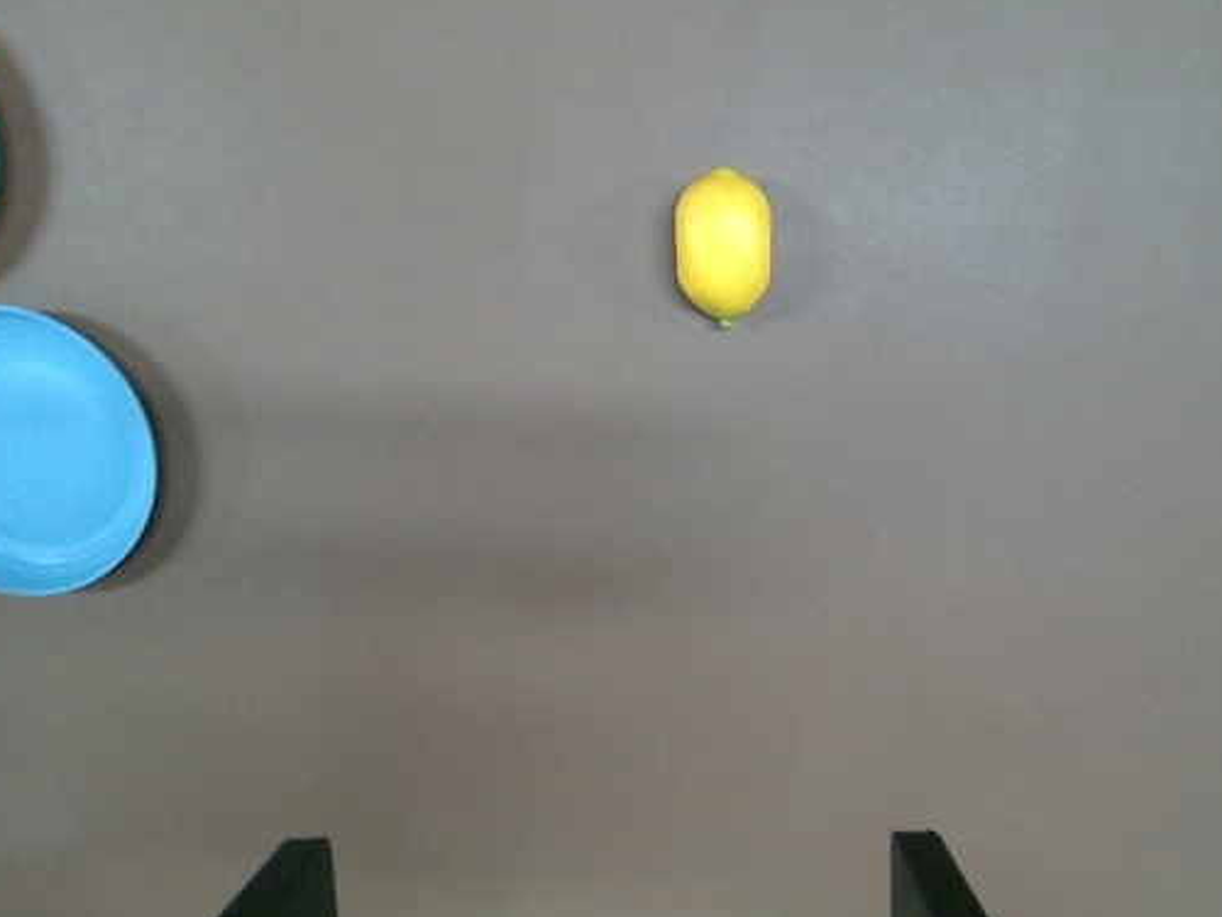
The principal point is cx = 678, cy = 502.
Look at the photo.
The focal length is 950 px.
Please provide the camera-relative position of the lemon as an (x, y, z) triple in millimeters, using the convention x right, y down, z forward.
(27, -150, 548)
